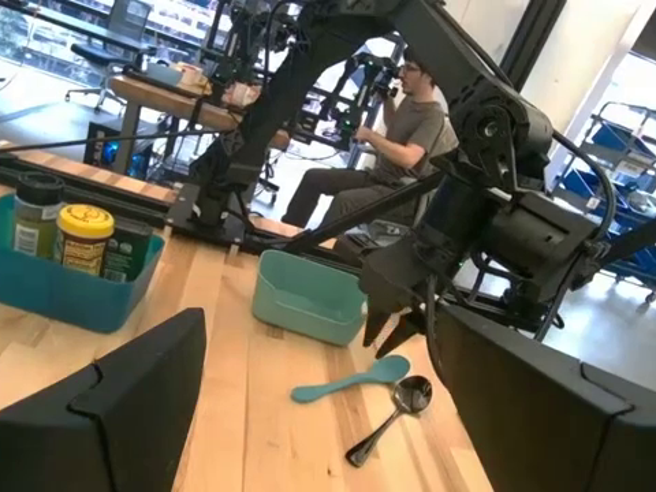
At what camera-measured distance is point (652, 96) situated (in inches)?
159.87

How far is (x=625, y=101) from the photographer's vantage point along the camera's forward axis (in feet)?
13.403

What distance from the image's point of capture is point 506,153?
37.0 centimetres

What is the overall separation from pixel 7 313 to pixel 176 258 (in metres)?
0.240

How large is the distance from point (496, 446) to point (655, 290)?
5491 mm

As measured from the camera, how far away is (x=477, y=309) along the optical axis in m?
0.816

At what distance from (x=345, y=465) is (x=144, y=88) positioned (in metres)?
1.721

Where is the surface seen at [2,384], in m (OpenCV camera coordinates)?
(-0.262, 0.112, 0.330)

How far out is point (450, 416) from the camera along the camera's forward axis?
1.723 ft

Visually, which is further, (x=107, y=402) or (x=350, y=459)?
(x=350, y=459)

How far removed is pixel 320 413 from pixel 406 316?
0.431ft

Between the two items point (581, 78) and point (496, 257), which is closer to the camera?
point (496, 257)

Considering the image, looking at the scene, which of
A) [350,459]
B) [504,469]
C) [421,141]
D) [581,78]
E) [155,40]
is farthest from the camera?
[581,78]

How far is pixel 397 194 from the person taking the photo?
711 mm

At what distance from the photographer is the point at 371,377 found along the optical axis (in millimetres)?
526

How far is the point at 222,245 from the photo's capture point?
69.6 cm

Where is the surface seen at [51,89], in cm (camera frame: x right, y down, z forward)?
(-254.6, -144.4, 384.9)

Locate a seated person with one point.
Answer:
[402, 130]
